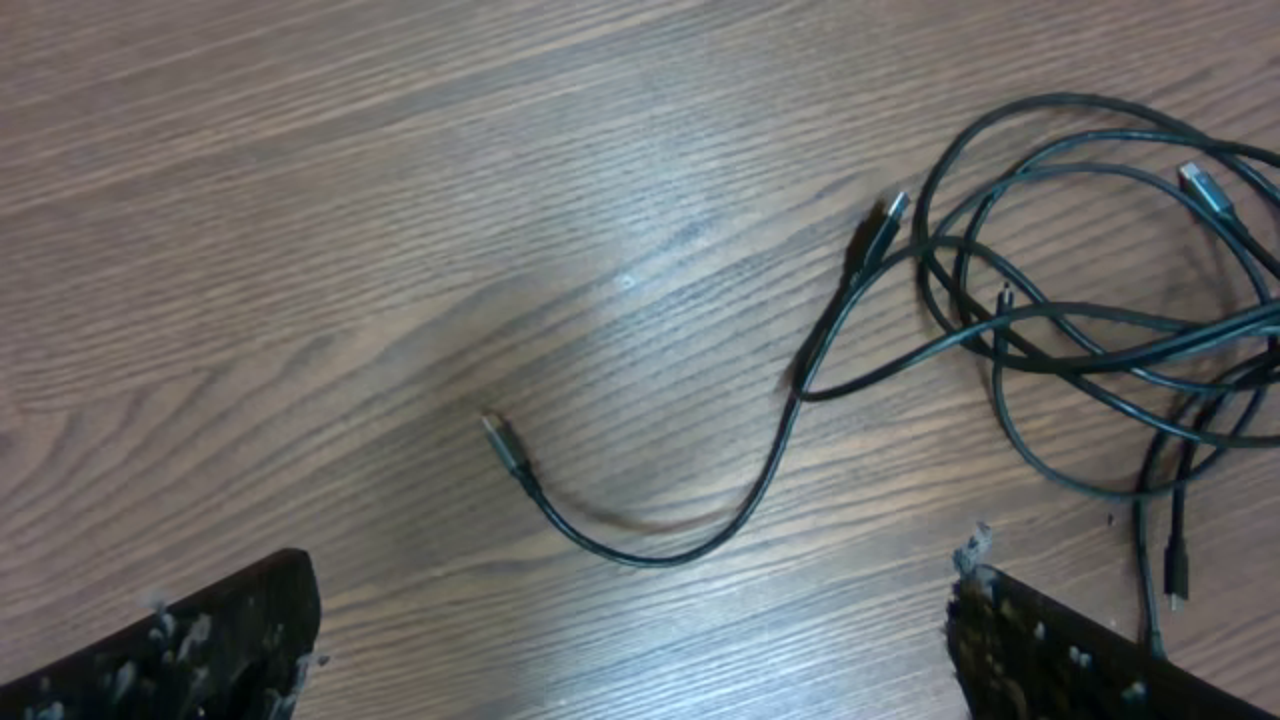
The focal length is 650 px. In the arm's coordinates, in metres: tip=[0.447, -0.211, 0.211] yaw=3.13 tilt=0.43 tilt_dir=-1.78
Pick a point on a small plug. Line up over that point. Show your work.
Small plug: pixel (1175, 553)
Spot straight below the gripper: (598, 415)
Offset right in the picture: about 0.296 m
Offset up in the picture: about -0.069 m
Picture right, in the arm's axes = (cos(yaw), sin(yaw)) = (cos(3.13), sin(3.13)) = (-1.000, 0.012)
Picture up, in the arm's axes = (-sin(yaw), cos(yaw)) = (-0.012, -1.000)
Move = offset right * picture right + offset up * picture up = 0.296 * (-1.000, 0.012) + (-0.069) * (-0.012, -1.000) = (-0.295, 0.073) m
Target = tip + move = (0.447, -0.211) + (-0.295, 0.073) = (0.152, -0.138) m
Distance to move = sqrt((-0.295)^2 + 0.073^2) = 0.304 m
Lined up before moving (within 0.02 m)? 0.304 >= 0.02, so no
